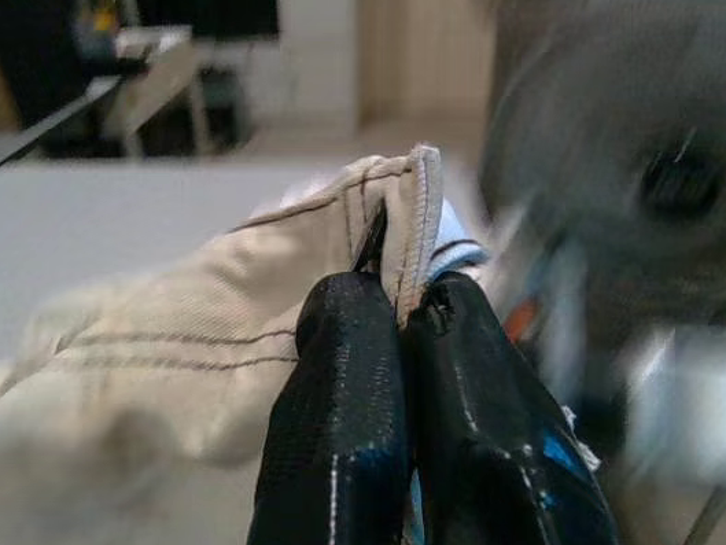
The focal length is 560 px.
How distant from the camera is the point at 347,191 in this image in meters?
0.11

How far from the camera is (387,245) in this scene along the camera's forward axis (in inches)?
3.56

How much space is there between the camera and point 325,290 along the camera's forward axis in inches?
3.20

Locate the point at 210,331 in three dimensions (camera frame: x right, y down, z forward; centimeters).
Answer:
(-3.2, 1.2, 11.7)

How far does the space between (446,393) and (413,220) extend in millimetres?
32

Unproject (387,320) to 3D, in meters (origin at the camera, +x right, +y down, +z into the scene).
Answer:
(0.003, 0.007, 0.076)

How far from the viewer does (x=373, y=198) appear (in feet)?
0.33

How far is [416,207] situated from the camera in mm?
89

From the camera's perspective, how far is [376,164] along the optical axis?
0.10 metres

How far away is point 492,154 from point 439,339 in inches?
26.50

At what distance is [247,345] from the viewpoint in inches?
4.48

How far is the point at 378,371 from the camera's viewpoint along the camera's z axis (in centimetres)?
6.7

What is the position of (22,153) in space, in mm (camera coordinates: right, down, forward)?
(-552, -193, 877)

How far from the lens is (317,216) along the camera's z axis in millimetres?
115

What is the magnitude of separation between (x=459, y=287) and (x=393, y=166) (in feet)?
0.09

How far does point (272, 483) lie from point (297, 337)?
0.03m
